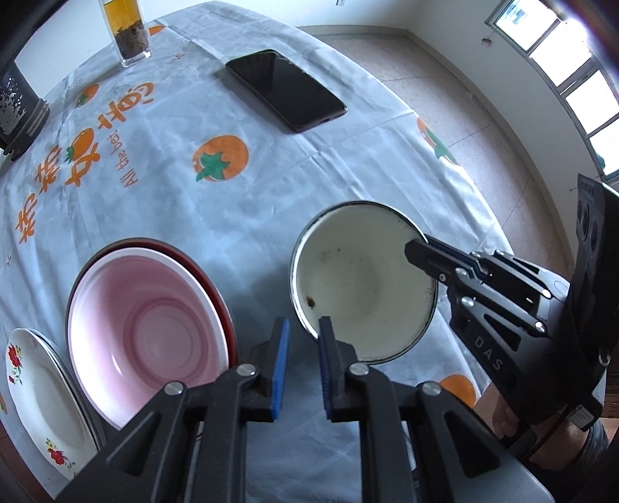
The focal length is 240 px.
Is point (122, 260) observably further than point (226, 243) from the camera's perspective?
No

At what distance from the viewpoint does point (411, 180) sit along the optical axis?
218mm

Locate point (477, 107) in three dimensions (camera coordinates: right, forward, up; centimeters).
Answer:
(191.7, 161.4, 171.8)

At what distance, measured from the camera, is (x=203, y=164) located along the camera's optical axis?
0.189 metres

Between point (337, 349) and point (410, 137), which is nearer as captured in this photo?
point (337, 349)

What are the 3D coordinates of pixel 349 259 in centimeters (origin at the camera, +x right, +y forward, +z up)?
(3.5, 17.5, 0.3)

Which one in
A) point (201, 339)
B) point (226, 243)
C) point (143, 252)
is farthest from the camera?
point (226, 243)

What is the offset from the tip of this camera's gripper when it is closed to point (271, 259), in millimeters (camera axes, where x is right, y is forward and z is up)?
(-24, 52, 38)

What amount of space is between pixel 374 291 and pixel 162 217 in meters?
0.186

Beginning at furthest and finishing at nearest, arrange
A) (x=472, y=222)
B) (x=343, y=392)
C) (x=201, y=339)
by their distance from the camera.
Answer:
1. (x=472, y=222)
2. (x=201, y=339)
3. (x=343, y=392)

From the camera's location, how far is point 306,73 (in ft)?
0.725

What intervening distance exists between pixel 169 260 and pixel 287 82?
23.8 centimetres

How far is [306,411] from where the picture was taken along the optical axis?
0.165m

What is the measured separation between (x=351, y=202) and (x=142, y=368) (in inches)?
7.66

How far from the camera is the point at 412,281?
15.7cm

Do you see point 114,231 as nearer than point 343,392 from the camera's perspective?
No

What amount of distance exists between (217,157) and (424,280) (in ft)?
0.663

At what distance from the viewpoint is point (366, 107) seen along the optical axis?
230mm

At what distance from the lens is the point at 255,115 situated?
0.677ft

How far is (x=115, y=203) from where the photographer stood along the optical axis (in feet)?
0.558

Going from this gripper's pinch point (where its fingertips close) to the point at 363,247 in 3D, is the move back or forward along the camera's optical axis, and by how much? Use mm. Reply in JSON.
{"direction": "forward", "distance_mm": 39}

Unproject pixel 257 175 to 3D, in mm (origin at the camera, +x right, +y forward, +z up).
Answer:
(-39, 194, 78)

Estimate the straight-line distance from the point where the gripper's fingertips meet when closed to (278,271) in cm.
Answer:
6.2

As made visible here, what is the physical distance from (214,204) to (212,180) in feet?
0.078

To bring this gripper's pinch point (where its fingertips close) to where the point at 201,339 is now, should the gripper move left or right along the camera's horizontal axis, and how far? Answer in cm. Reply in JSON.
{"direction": "left", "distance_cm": 7.2}

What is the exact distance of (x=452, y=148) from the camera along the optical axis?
133.8 centimetres

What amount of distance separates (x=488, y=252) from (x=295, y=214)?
234 mm
